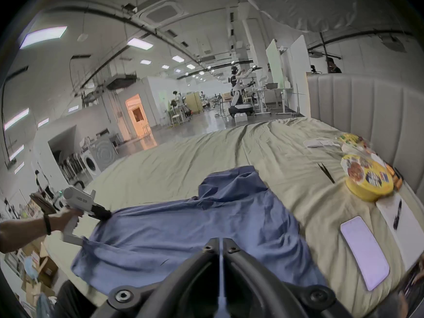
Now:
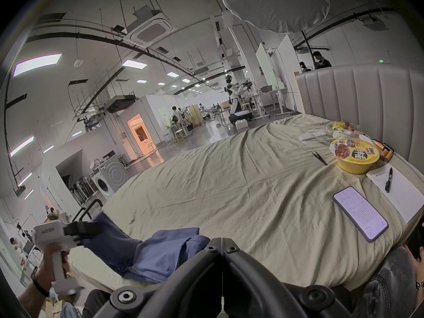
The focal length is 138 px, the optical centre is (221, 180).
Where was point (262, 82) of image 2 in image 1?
[268, 79]
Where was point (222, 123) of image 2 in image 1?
[221, 113]
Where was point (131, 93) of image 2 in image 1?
[133, 73]
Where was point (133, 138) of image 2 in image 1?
[128, 118]
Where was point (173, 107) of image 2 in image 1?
[174, 92]
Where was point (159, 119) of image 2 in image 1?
[157, 102]
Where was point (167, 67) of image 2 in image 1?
[173, 51]
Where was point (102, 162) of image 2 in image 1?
[93, 141]
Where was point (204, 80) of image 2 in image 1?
[209, 68]
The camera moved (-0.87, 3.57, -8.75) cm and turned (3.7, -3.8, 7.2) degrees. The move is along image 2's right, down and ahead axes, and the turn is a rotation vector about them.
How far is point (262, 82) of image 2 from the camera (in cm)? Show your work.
In image 1: (268, 79)
Lens distortion: too large to triangulate
Estimated depth ≈ 450.7 cm
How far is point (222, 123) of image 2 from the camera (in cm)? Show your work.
In image 1: (221, 113)
Lens distortion: too large to triangulate
Estimated depth ≈ 521.1 cm
